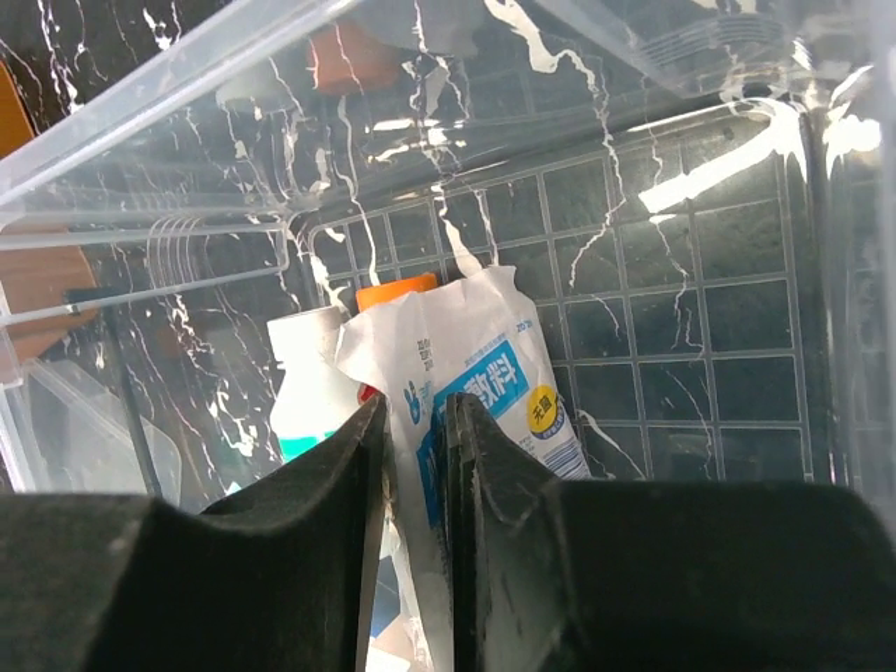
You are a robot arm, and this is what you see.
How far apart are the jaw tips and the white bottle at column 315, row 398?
0.066m
